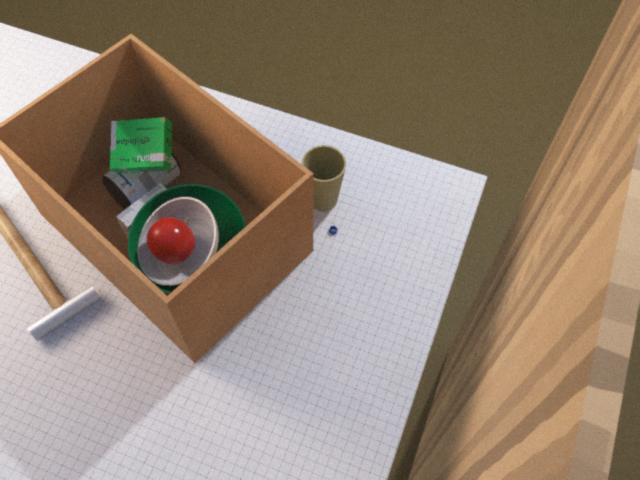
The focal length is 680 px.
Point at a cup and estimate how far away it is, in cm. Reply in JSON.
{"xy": [325, 169], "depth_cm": 112.1}
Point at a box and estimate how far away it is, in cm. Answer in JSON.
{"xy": [141, 145], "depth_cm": 105.0}
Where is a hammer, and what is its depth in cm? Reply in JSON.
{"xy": [44, 284], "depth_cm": 104.3}
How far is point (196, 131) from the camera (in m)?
1.098
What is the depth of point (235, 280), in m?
0.934
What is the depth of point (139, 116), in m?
1.159
